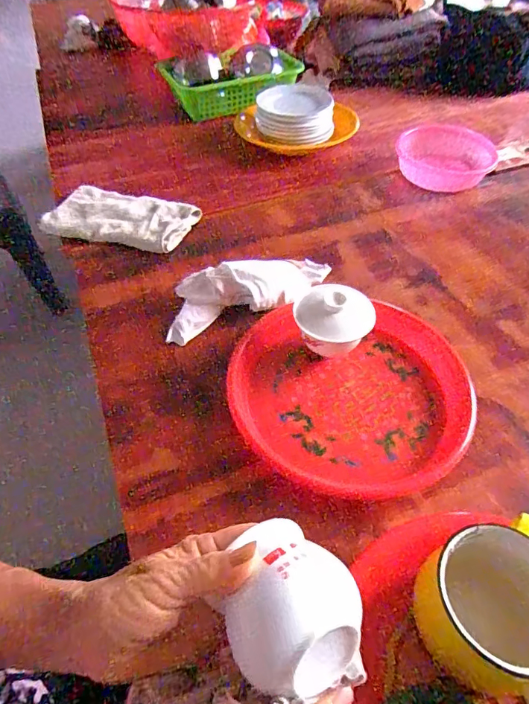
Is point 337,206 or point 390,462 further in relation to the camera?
point 337,206

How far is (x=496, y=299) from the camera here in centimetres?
59.3

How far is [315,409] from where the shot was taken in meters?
0.48

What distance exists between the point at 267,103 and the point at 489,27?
2.086ft

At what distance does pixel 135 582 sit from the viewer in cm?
24.5

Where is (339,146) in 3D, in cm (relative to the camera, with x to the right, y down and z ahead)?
(14.6, -39.9, 84.6)

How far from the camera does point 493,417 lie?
472 millimetres

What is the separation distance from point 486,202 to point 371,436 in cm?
51.1

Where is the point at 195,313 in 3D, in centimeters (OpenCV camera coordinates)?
(-8.8, -5.0, 56.4)

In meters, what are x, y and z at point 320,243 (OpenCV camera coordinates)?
(0.088, -0.170, 0.685)

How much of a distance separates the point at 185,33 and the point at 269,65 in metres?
0.22

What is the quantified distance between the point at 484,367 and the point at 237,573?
407 millimetres

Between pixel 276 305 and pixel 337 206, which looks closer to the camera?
pixel 276 305

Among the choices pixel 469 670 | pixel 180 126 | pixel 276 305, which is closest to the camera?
pixel 469 670

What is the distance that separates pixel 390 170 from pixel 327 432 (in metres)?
0.60

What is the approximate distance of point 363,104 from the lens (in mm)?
1005

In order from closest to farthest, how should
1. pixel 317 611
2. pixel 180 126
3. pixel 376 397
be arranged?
1. pixel 317 611
2. pixel 376 397
3. pixel 180 126

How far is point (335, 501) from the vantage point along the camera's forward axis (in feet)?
1.31

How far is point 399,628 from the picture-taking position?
0.35m

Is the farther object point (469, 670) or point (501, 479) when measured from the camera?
point (501, 479)

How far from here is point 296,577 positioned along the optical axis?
0.23 m

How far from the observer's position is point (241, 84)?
919 mm

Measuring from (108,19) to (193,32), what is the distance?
0.39 meters
